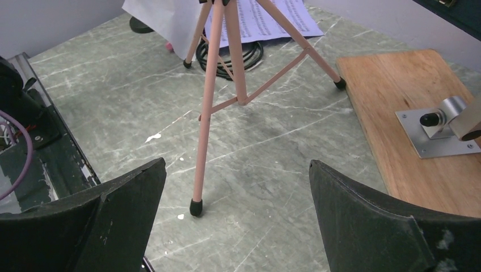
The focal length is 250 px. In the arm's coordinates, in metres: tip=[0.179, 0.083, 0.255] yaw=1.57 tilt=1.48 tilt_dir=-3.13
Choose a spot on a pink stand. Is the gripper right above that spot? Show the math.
Pink stand: at (234, 39)
Where the gripper would land: (258, 247)
Error right in the picture ≈ -0.018 m
Error up in the picture ≈ 0.246 m
Picture right, in the arm's axes = (cos(yaw), sin(yaw)) = (cos(1.57), sin(1.57)) = (0.001, 1.000)
Picture up, in the arm's axes = (-sin(yaw), cos(yaw)) = (-1.000, 0.001)
Move = error right * picture right + error up * picture up = -0.018 * (0.001, 1.000) + 0.246 * (-1.000, 0.001) = (-0.246, -0.018) m
Goal = tip + move = (0.179, 0.083) + (-0.246, -0.018) = (-0.067, 0.065) m
Distance to move = sqrt((-0.246)^2 + (-0.018)^2) = 0.247 m
Lined up (within 0.02 m)? 0.247 >= 0.02, so no
